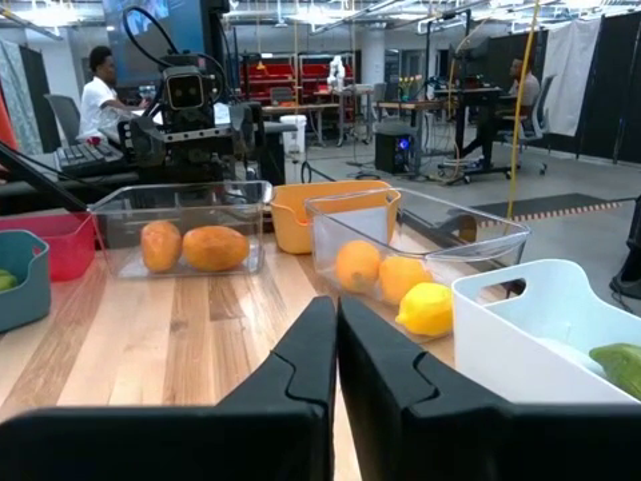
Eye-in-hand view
Query: Pick the fruit at pixel [159, 234] as your reference: is the lemon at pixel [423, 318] to the left or to the right in the frame?
A: right B: left
Result: A
Query: Which direction in the image, down or up, should the fruit at pixel [159, 234] be moved toward the lemon?
A: up B: down
Result: B
Query: The gripper's maximum opening is 1in. Is the fruit at pixel [159, 234] too wide to go between the fingers?
A: Yes B: No
Result: A
